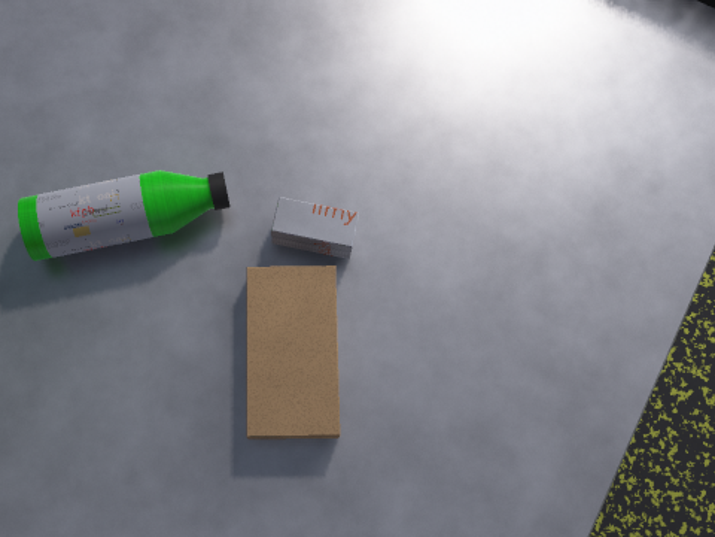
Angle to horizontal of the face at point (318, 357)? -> 0 deg
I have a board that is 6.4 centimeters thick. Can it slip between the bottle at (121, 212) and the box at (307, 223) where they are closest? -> no
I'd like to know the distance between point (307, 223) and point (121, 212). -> 14.8 centimeters
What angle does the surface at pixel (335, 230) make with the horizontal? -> 0 deg
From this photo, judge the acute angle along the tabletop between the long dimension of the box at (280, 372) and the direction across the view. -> 88 deg
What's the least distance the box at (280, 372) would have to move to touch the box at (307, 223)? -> 1.5 centimeters
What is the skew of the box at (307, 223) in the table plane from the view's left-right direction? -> 11 deg
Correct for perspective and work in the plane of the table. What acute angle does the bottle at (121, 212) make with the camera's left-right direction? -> 13 deg
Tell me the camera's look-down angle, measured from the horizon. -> 74 deg
